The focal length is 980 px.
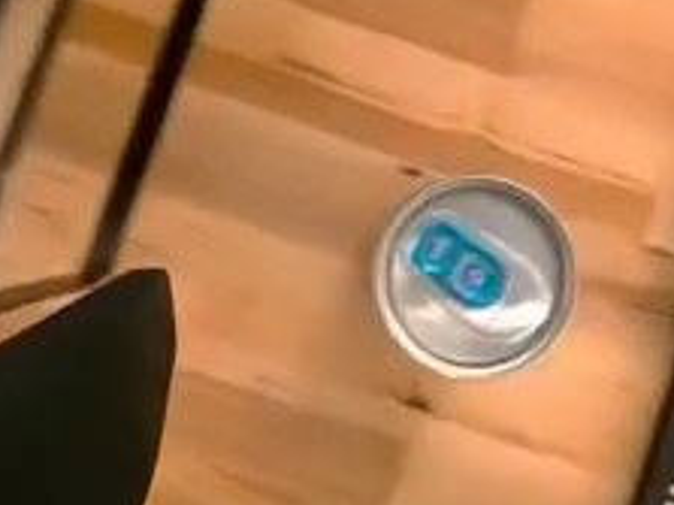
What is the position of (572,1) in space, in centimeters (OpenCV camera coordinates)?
(9.5, -10.0, 37.8)

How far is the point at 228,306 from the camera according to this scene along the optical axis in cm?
38.8

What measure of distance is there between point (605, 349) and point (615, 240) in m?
0.043

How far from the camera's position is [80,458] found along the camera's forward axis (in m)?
0.085

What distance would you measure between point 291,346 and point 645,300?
140 mm

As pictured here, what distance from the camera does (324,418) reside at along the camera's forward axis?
38.9 cm

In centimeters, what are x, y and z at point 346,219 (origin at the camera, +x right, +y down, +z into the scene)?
(0.4, -1.4, 38.5)

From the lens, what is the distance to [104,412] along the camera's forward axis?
8.9 cm

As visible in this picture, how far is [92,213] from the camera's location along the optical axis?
0.387 metres

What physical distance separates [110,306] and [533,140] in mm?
307

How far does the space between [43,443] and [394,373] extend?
313mm

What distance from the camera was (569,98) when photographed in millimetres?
380

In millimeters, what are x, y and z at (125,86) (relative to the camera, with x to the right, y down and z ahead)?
(-81, -65, 384)

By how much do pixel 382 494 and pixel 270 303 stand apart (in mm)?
85

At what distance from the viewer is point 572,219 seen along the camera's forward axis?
0.383 meters

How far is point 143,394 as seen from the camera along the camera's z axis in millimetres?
98

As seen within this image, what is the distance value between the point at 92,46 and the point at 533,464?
23.6 centimetres

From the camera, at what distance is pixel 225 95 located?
384 millimetres
